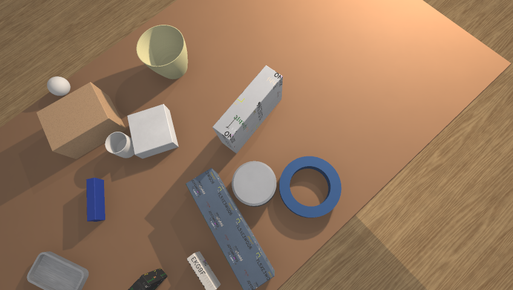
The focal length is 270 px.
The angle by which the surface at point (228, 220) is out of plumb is 90 degrees.
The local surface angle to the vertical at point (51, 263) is 90 degrees.
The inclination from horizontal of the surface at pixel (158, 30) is 84 degrees.
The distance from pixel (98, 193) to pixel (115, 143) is 11 cm.
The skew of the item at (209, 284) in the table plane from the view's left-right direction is 53 degrees.
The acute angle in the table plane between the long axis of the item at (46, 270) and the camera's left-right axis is 21 degrees.
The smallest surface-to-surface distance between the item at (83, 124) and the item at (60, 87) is 5 cm.
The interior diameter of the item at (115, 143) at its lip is 4 cm.
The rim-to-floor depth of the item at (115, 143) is 4 cm.
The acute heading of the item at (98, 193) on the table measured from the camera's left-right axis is 79 degrees.
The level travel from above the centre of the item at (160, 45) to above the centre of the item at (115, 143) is 21 cm.
